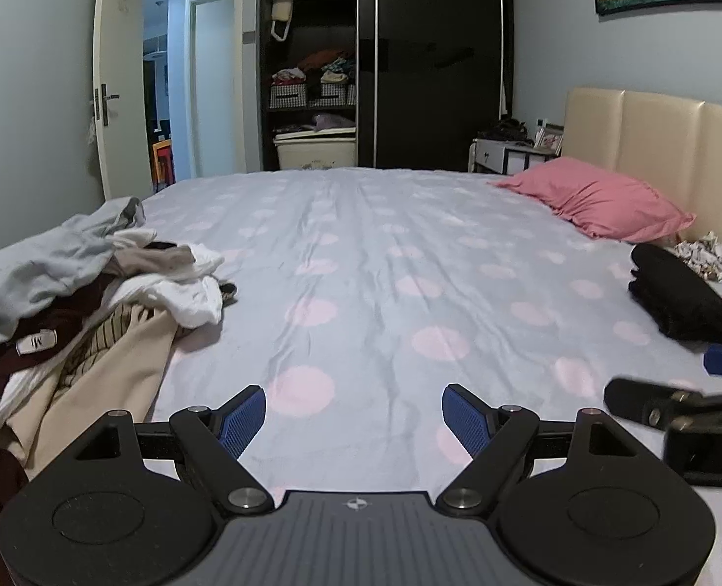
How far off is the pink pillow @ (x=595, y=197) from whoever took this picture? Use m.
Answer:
0.91 m
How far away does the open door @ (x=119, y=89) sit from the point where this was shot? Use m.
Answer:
1.59 m
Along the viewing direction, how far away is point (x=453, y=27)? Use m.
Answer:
1.99 m
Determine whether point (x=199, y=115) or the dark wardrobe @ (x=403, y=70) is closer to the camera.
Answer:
the dark wardrobe @ (x=403, y=70)
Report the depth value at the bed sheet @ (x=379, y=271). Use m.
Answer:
0.61 m
